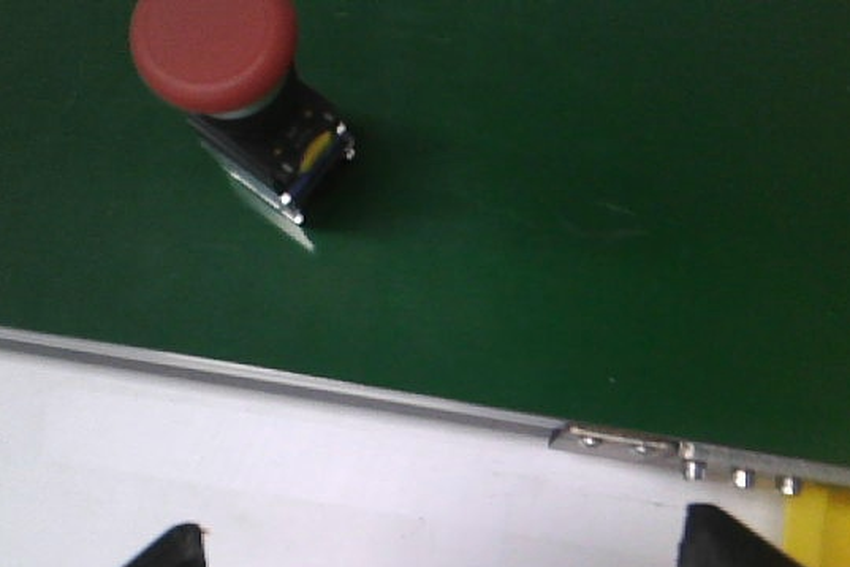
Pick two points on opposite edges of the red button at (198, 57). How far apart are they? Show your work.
True span ≈ 3.3 cm
Edges: (133, 57), (292, 57)
Apparent span = 292 − 133 = 159 px
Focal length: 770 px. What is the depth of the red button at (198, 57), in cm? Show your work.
Depth = focal length × true span / apparent span = 770 × 3.3 / 159 = 16.0 cm
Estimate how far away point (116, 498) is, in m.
0.305
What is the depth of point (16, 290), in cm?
24.6
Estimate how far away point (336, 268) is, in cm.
24.2
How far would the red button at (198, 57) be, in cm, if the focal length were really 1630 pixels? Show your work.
Depth = focal length × true span / apparent span = 1630 × 3.3 / 159 = 33.8 cm
